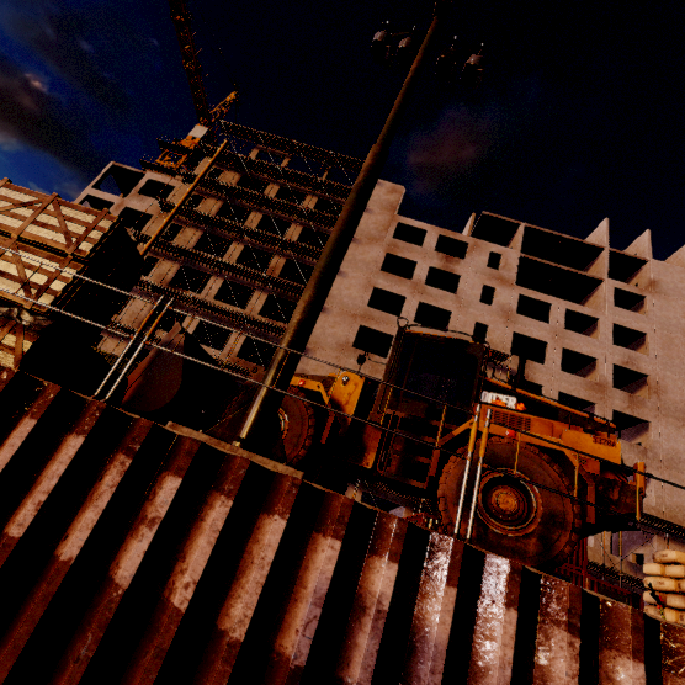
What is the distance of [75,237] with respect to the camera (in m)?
5.64

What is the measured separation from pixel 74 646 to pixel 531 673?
3.56m

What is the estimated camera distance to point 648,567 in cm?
655

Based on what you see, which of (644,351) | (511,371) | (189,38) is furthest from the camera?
(189,38)

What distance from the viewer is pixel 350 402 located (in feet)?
25.9

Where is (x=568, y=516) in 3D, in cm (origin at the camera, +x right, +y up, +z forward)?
(308, -238, 554)

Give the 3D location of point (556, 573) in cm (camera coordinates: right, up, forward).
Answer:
(936, -1015, 1786)

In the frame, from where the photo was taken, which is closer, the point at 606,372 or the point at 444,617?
the point at 444,617

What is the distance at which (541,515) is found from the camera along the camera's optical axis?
221 inches

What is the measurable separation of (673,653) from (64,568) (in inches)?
195

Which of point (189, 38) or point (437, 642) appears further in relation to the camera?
point (189, 38)

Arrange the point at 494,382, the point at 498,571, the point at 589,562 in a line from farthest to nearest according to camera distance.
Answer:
the point at 589,562
the point at 494,382
the point at 498,571

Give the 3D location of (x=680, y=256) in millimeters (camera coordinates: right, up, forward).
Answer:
(33313, 8521, 40107)

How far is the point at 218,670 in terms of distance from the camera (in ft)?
9.57

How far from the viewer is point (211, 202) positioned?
36.5 m

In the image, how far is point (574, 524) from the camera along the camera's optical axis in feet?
18.0

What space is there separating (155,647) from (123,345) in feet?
93.0

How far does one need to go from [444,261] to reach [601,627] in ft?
113

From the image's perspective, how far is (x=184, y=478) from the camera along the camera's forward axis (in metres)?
3.49

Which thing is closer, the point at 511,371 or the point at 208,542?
the point at 208,542

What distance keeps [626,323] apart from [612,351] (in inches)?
136

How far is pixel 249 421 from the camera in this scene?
14.7 ft

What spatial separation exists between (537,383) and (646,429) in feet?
29.5
